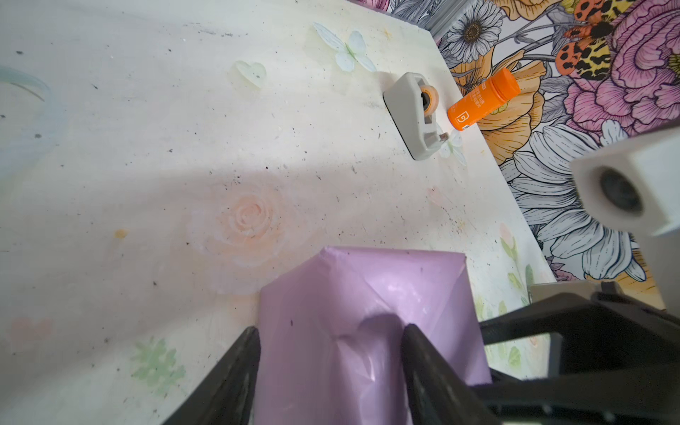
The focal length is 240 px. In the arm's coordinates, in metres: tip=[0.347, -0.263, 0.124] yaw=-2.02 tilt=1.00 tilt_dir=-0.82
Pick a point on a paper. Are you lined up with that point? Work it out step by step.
Paper: pixel (368, 287)
Going straight down, the gripper lands at: (329, 342)
Error right in the image ≈ 0.012 m
Error up in the image ≈ 0.019 m
Image right, in the arm's axes = (cos(yaw), sin(yaw)) = (cos(-2.02), sin(-2.02)) = (-0.434, -0.901)
Image up, in the arm's axes = (-sin(yaw), cos(yaw)) = (0.901, -0.434)
Move = error right * image right + error up * image up = 0.012 * (-0.434, -0.901) + 0.019 * (0.901, -0.434) = (0.012, -0.019) m
Goal = tip + move = (0.347, -0.263) + (0.012, -0.019) = (0.359, -0.282) m
Distance to move = sqrt(0.012^2 + (-0.019)^2) = 0.022 m
Lined up (within 0.02 m)? 0.022 >= 0.02, so no
